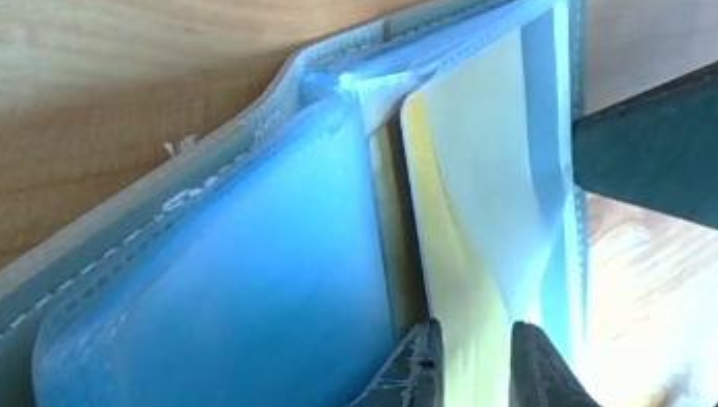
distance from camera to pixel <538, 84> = 16cm
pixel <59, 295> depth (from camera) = 10cm
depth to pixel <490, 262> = 16cm
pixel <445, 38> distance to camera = 14cm
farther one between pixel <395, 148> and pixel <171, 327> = Pixel <395, 148>
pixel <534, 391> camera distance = 11cm
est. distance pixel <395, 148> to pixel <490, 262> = 4cm
